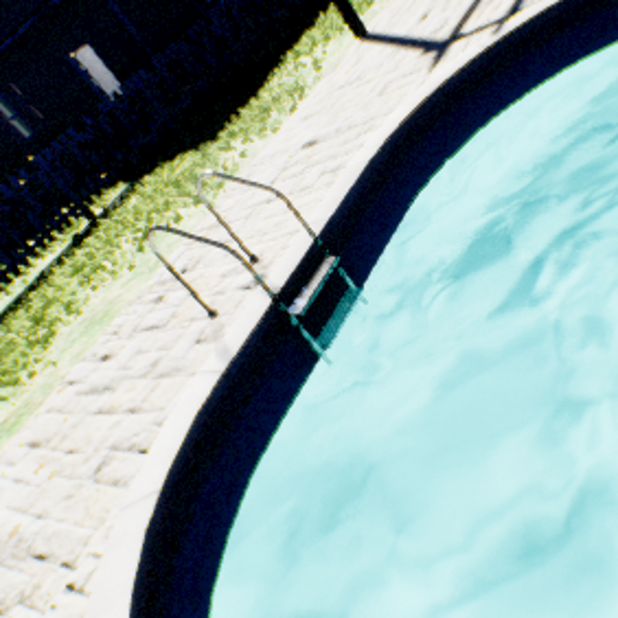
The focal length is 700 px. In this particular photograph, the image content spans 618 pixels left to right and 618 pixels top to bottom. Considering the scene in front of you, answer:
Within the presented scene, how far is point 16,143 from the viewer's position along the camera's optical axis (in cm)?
2391

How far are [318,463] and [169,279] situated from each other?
9.01 ft

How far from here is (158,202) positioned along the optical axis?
1024 centimetres

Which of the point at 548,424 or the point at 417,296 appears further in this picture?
the point at 417,296

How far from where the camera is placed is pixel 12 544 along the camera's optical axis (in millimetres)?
5173

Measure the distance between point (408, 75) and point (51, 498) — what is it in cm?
550

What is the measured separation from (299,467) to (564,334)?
10.4 feet

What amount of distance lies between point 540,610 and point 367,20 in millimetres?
9250

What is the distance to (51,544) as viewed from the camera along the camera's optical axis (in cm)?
483

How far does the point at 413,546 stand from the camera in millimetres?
6285

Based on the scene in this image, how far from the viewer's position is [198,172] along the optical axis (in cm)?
1022

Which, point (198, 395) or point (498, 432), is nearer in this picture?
point (198, 395)

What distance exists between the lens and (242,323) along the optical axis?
17.8 feet

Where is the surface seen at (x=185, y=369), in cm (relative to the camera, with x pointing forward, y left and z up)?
(556, 94, -44)

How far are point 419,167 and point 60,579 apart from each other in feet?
15.3

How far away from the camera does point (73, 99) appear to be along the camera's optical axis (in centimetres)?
2057

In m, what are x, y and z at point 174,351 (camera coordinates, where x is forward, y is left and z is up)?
(5.93, 1.09, -0.33)

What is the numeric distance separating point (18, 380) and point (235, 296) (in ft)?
11.1

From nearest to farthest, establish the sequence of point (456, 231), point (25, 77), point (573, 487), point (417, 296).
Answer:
point (573, 487) < point (417, 296) < point (456, 231) < point (25, 77)

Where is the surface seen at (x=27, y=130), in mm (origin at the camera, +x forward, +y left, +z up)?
(25354, 9990, 6482)

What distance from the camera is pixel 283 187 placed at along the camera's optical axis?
24.2 ft

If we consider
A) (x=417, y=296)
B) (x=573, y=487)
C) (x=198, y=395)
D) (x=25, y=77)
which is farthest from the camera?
(x=25, y=77)

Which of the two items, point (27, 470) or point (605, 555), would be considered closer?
point (605, 555)
